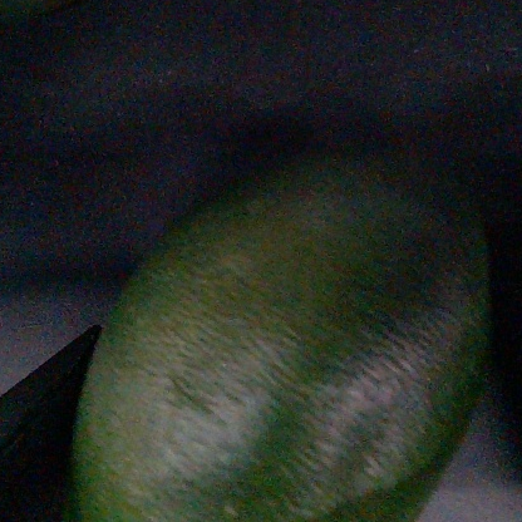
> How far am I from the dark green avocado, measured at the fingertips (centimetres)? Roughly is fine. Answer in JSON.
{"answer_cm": 4}
